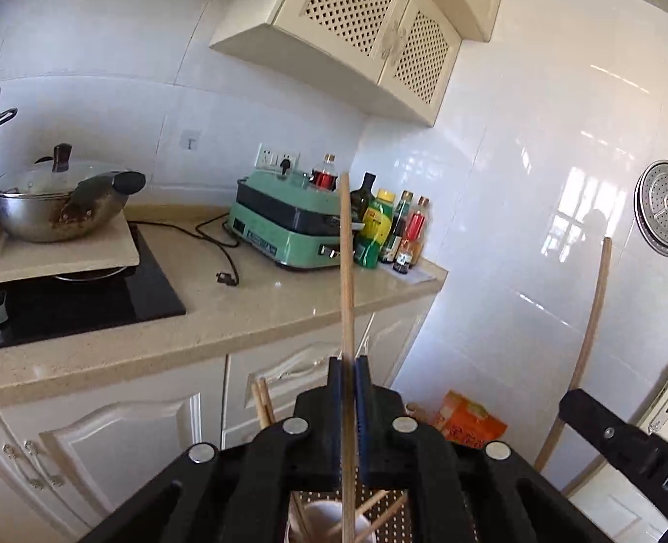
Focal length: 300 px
Q1. What's nearer the camera in this picture, the spot at x=208, y=162 or the spot at x=213, y=375?
A1. spot at x=213, y=375

Q2. What depth does the camera see the spot at x=306, y=162 at? Report lengths in centimeters. A rough figure will do. Leave out the unit.
A2. 112

Q3. From where the camera stands, is the spot at x=510, y=114 or the spot at x=427, y=466 closer?
A3. spot at x=427, y=466

Q4. what depth is the spot at x=285, y=71 at
Report lengths in centimeters. A rough figure will do. Leave out the unit.
A4. 82

Q5. Tell me how far into the scene the spot at x=545, y=125 sits, measured from the camera. Report lengths in centimeters. A rough figure will do. Leave out the unit.
A5. 75

Q6. What is the distance between the spot at x=510, y=114 and the spot at x=285, y=71, measured point to point? Report lengths in centimeters. A rough figure will do. Leave out the unit.
A6. 78

Q7. Please give distance of the spot at x=213, y=375 from the spot at x=427, y=466. Report lengths in centimeters. A rough figure will do. Leave out the unit.
A7. 47

Q8. distance from the spot at x=306, y=162 to the spot at x=208, y=162? Report lengths in centimeters. A rough figure will do. Leave out the unit.
A8. 40

